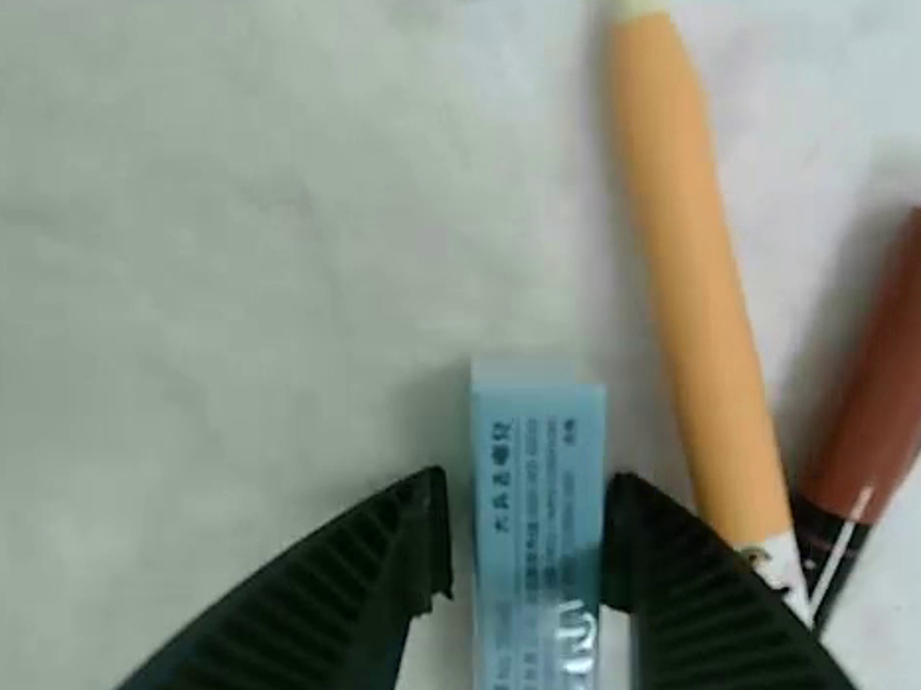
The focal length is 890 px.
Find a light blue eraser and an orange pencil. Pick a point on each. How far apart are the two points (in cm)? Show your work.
Light blue eraser: at (540, 629), depth ≈ 12.2 cm
Orange pencil: at (692, 271), depth ≈ 12.4 cm
Difference in the image plane ≈ 5.4 cm
Depth difference = 12.4 - 12.2 = 0.2 cm
Total distance = √(difference in the image plane² + depth difference²) = √(5.4² + 0.2²) = 5.4 cm
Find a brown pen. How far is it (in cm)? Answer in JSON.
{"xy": [896, 372], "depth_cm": 12.9}
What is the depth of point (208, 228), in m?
0.125
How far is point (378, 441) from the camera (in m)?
0.134
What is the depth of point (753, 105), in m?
0.125
